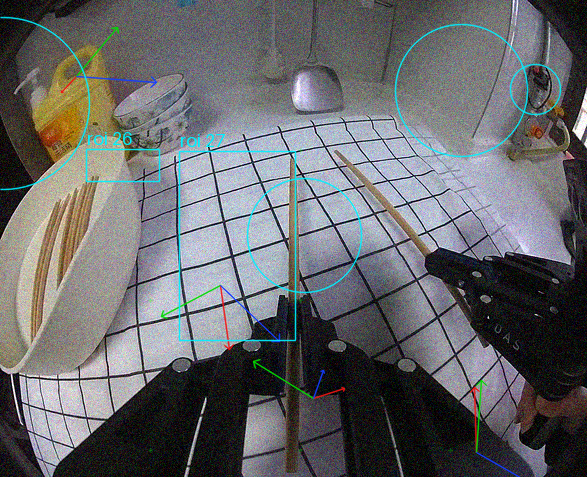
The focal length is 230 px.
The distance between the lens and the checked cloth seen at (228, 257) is 18 cm.
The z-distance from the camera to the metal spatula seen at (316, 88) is 30 cm.
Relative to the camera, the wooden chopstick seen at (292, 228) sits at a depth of 16 cm.
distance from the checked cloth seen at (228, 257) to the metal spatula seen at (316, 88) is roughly 30 cm
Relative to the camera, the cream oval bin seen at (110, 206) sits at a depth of 12 cm.
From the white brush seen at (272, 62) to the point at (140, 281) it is 38 cm.
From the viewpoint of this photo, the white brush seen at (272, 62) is 29 cm away.
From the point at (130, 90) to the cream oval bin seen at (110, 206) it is 29 cm.
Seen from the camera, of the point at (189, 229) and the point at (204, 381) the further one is the point at (189, 229).
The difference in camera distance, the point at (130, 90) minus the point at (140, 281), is 7 cm.
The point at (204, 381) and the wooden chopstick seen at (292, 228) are 12 cm apart.
